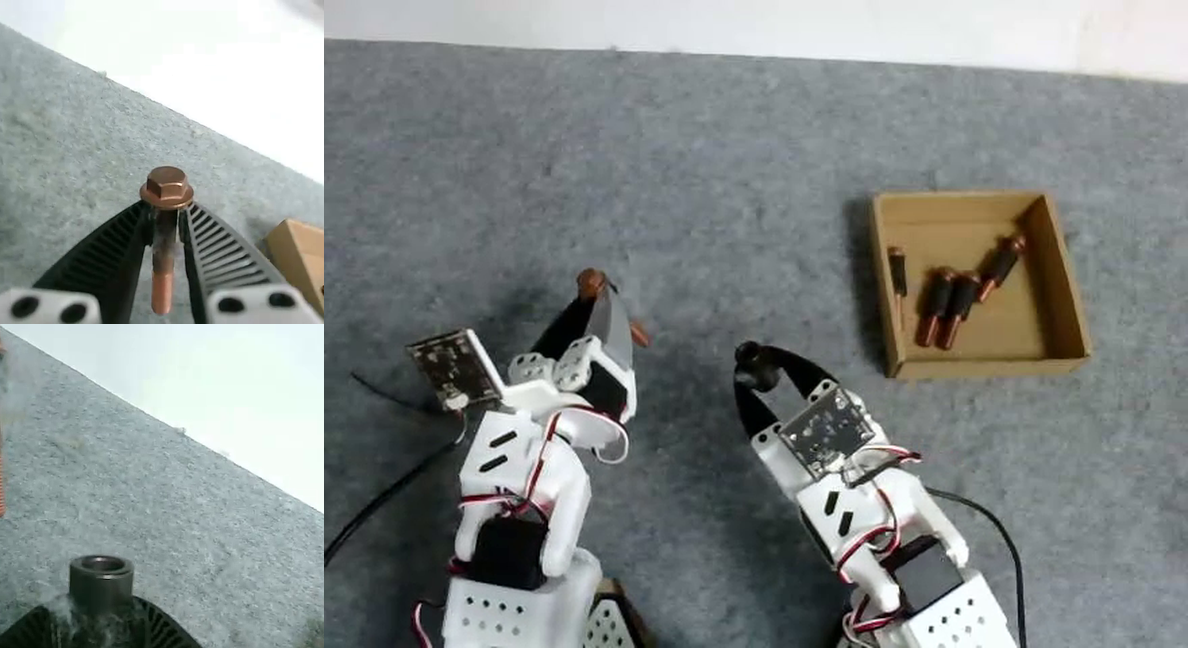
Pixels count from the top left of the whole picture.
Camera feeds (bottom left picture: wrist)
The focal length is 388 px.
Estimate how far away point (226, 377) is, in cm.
44.0
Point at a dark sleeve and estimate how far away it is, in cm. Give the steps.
Pixel: (99, 614)
Edges: (55, 627), (143, 614)
Apparent size = sqrt((143 - 55)**2 + (627 - 614)**2) = 89 px
Actual size ~ 2.6 cm
Depth = focal length * actual size / apparent size = 388 * 2.6 / 89 = 11.3 cm
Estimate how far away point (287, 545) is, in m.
0.368
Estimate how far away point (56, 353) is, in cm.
56.7
